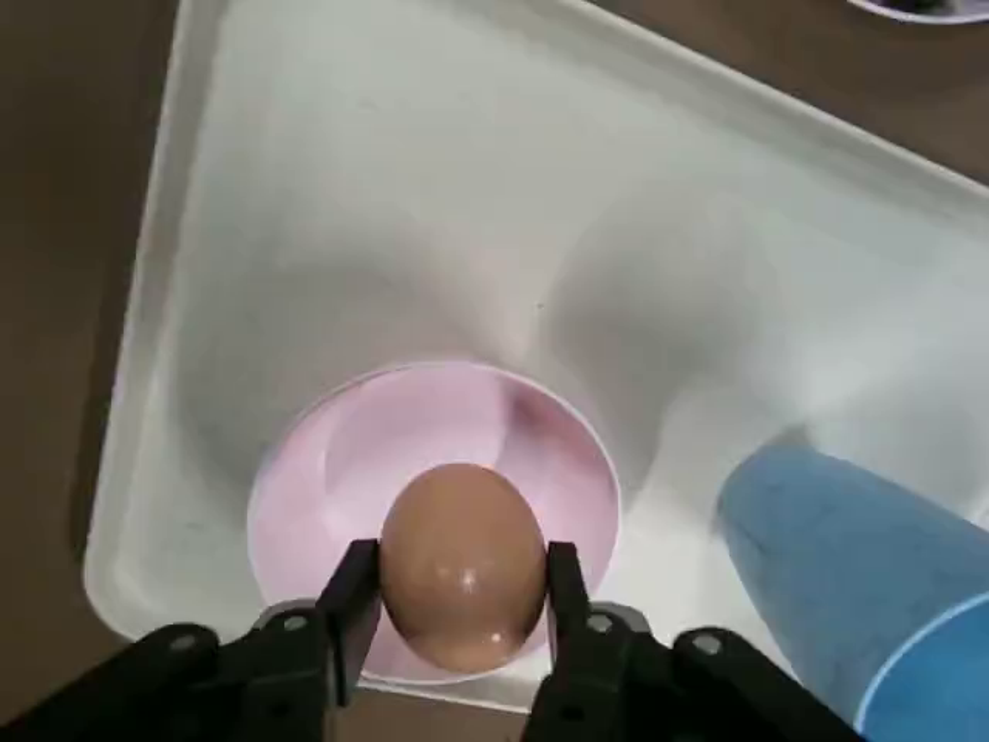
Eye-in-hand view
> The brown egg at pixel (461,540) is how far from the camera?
Approximately 13.0 cm
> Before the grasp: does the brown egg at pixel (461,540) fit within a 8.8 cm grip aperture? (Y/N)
Y
